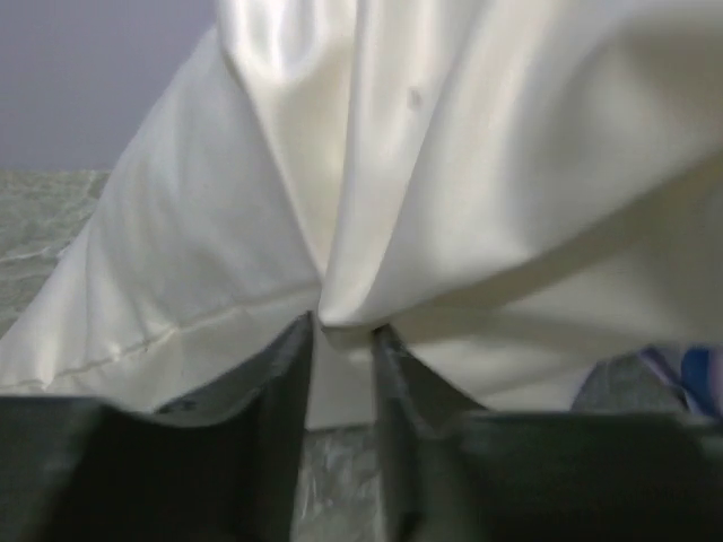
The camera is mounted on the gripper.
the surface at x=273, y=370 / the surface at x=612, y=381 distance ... 496 millimetres.
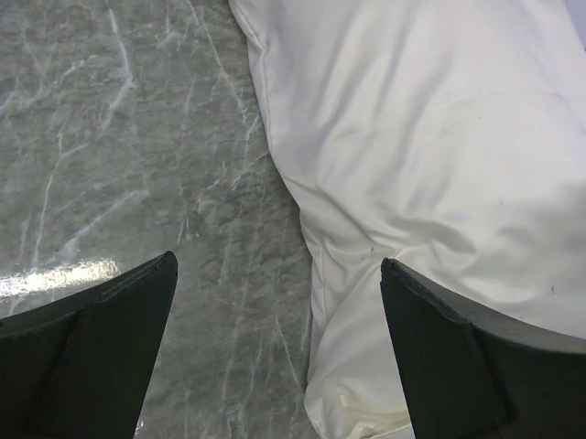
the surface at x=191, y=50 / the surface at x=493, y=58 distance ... 335 millimetres.
